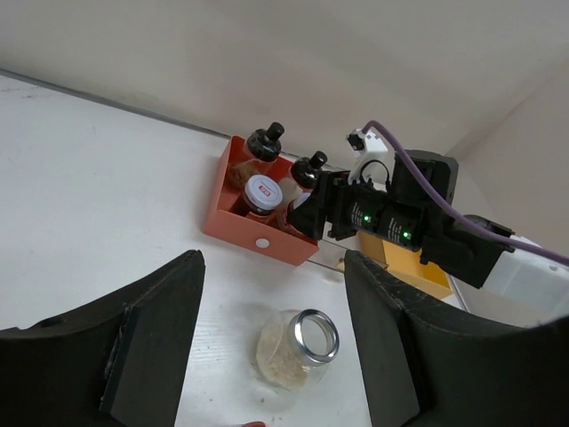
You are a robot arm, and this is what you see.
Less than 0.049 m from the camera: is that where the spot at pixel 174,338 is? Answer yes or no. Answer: No.
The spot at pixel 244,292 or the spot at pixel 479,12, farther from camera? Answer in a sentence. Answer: The spot at pixel 479,12 is more distant.
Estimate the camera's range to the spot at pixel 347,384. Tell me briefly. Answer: About 0.535 m from the camera.
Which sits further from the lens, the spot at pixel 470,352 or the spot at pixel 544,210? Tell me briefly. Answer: the spot at pixel 544,210
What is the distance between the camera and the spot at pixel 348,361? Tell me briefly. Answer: Close to 0.562 m.
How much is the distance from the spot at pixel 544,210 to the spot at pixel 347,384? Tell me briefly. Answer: About 0.626 m, straight-line.
